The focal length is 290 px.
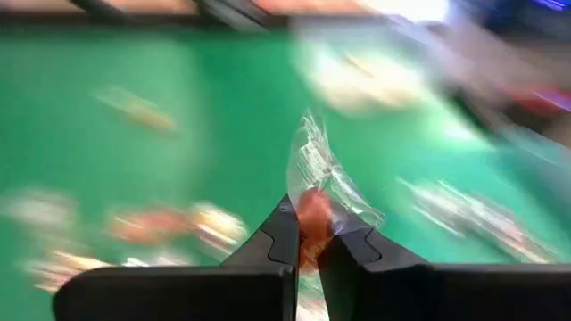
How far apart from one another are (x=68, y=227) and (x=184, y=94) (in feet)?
0.650

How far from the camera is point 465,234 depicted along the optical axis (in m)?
0.282

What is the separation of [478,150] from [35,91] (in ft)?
1.798

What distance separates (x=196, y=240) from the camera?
0.250 meters

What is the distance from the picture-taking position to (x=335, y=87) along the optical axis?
1.357ft

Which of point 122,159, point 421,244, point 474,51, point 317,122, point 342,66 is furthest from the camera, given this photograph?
point 474,51

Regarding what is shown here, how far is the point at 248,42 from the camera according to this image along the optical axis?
47.0cm

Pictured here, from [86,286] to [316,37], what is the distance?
0.523 metres

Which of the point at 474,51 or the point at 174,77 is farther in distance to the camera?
the point at 474,51

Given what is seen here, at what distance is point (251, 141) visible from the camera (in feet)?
1.088

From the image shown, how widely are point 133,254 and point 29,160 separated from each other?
0.507 feet

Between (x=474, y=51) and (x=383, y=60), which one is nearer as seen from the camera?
(x=383, y=60)

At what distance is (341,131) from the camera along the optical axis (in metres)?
0.359

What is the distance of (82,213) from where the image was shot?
0.825 feet

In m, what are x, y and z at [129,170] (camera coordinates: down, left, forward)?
(0.010, 0.153, 0.286)

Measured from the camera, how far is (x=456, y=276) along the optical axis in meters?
0.036

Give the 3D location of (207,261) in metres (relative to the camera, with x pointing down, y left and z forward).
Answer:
(0.084, 0.063, 0.239)
